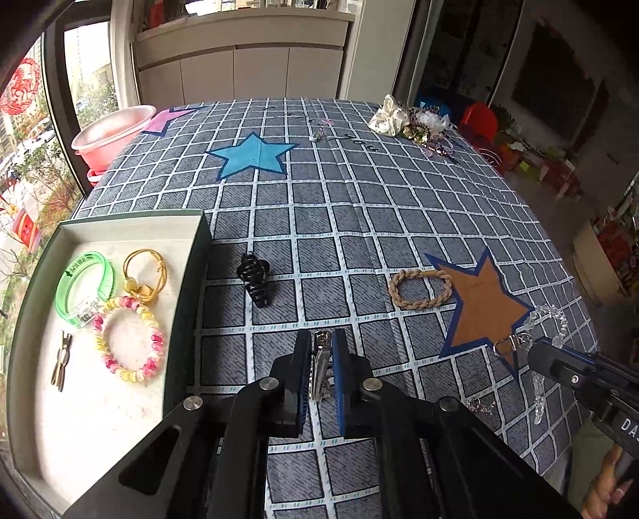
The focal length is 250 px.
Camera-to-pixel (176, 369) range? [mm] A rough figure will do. about 124 mm
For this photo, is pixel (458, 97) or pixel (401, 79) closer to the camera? pixel (401, 79)
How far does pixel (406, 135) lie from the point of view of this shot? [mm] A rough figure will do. about 391 mm
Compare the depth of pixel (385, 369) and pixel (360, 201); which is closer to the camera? pixel (385, 369)
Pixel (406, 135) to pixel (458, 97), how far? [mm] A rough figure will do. about 1735 mm
